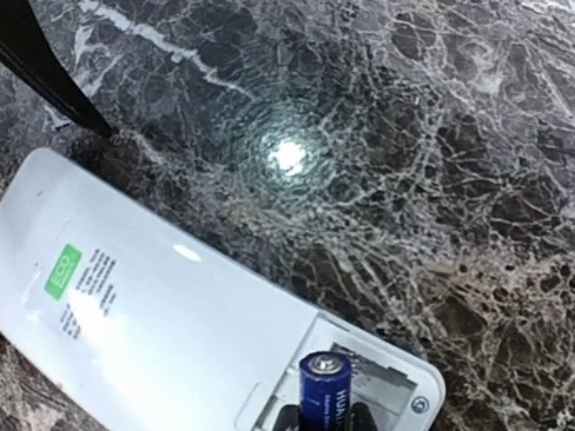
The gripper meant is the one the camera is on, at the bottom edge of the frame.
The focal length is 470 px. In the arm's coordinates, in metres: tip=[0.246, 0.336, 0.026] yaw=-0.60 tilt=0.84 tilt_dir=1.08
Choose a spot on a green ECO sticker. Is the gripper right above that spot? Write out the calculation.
Green ECO sticker: pixel (68, 259)
Going straight down, the gripper lands at: (323, 423)
Gap right in the picture ~ -0.069 m
Gap up in the picture ~ 0.037 m
Picture right, in the arm's axes = (cos(yaw), sin(yaw)) = (cos(-0.60), sin(-0.60)) = (0.825, -0.565)
Picture up, in the arm's axes = (-sin(yaw), cos(yaw)) = (0.565, 0.825)
Move = gap right * picture right + gap up * picture up = -0.069 * (0.825, -0.565) + 0.037 * (0.565, 0.825) = (-0.036, 0.070) m
Target = tip + move = (0.246, 0.336) + (-0.036, 0.070) = (0.210, 0.406) m
Distance to move = sqrt((-0.036)**2 + 0.070**2) = 0.079 m
Lined up (within 0.02 m)? 0.079 >= 0.02, so no
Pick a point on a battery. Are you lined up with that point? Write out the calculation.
Battery: pixel (326, 372)
Going straight down, the gripper lands at: (323, 423)
Gap right in the picture ~ 0.003 m
Gap up in the picture ~ 0.012 m
Picture right, in the arm's axes = (cos(yaw), sin(yaw)) = (cos(-0.60), sin(-0.60)) = (0.825, -0.565)
Picture up, in the arm's axes = (-sin(yaw), cos(yaw)) = (0.565, 0.825)
Move = gap right * picture right + gap up * picture up = 0.003 * (0.825, -0.565) + 0.012 * (0.565, 0.825) = (0.009, 0.008) m
Target = tip + move = (0.246, 0.336) + (0.009, 0.008) = (0.255, 0.344) m
Distance to move = sqrt(0.009**2 + 0.008**2) = 0.012 m
Lined up (within 0.02 m)? 0.012 < 0.02, so yes
